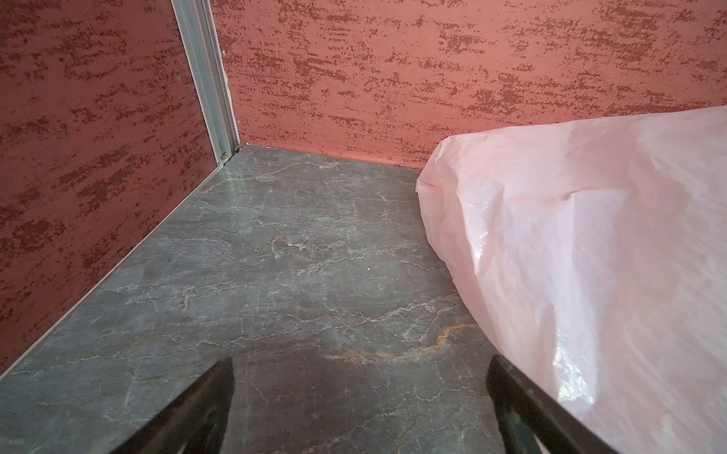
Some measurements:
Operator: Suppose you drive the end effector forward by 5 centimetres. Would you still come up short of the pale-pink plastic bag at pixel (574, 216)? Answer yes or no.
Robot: Yes.
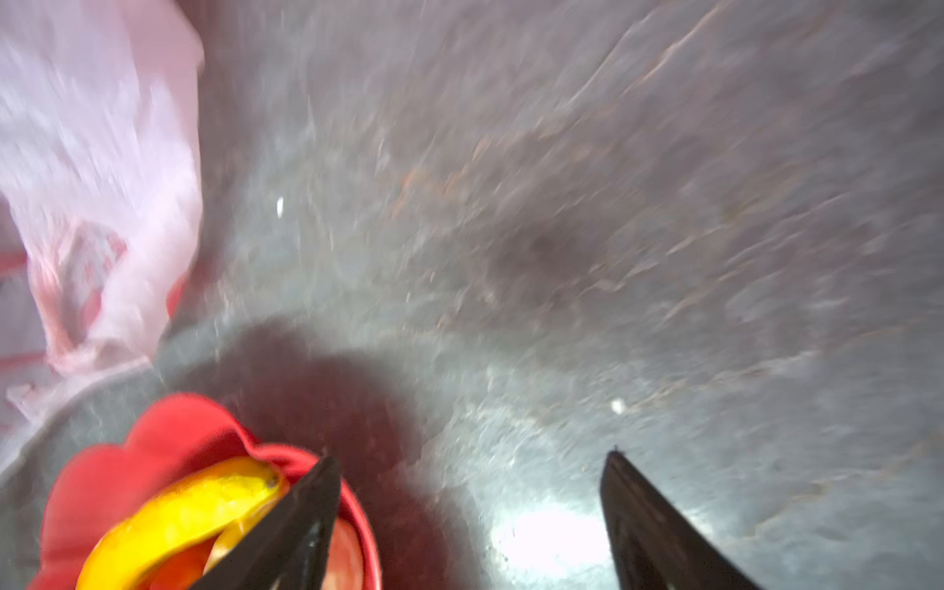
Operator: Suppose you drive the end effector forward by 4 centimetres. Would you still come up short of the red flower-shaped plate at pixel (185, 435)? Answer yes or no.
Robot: Yes.
